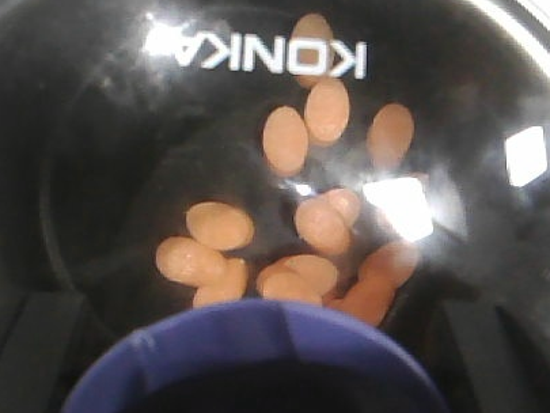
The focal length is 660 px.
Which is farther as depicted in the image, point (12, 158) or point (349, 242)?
point (349, 242)

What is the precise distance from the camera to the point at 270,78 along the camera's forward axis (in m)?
0.25

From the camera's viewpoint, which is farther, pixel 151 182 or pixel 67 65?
pixel 151 182

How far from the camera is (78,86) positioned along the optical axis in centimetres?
22.3

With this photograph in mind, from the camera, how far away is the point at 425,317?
262 mm

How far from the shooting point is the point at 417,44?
23.6 centimetres

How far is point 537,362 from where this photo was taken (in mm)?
92

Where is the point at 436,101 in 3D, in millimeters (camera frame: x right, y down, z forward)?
(58, -38, 242)

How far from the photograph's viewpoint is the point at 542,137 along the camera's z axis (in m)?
0.23

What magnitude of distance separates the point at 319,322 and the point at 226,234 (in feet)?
0.53

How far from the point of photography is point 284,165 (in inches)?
9.93

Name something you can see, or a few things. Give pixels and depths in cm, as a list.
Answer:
- ham (299, 223): 25.2 cm
- lid (230, 102): 24.6 cm

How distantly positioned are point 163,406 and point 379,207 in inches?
6.90

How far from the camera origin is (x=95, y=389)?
0.09m

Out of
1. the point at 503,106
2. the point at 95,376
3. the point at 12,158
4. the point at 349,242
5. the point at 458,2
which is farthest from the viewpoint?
the point at 349,242

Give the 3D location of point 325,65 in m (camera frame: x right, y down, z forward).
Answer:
(0.019, -0.053, 0.248)

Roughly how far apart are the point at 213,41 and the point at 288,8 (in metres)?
0.03

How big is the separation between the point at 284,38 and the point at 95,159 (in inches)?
3.17
